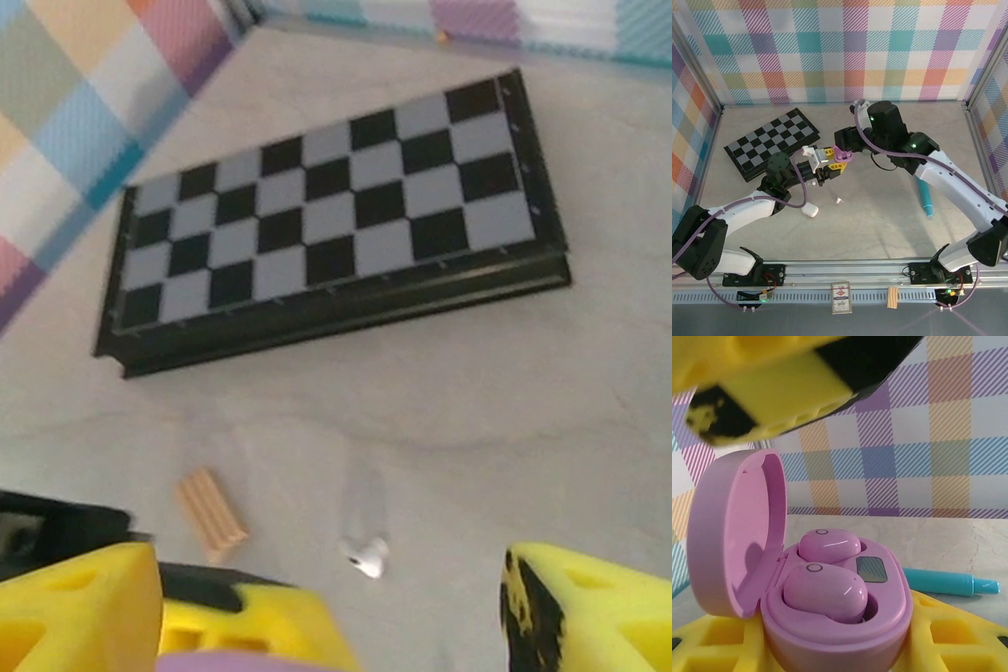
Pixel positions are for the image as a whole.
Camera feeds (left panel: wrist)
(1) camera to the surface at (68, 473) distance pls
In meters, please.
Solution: That's 0.533 meters.
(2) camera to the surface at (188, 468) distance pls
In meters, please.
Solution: That's 0.497 meters.
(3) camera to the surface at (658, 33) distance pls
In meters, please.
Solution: That's 0.530 meters.
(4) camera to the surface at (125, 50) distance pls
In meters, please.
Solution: That's 0.706 meters.
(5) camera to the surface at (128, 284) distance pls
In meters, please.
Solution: That's 0.554 meters.
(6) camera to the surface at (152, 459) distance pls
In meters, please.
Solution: That's 0.512 meters.
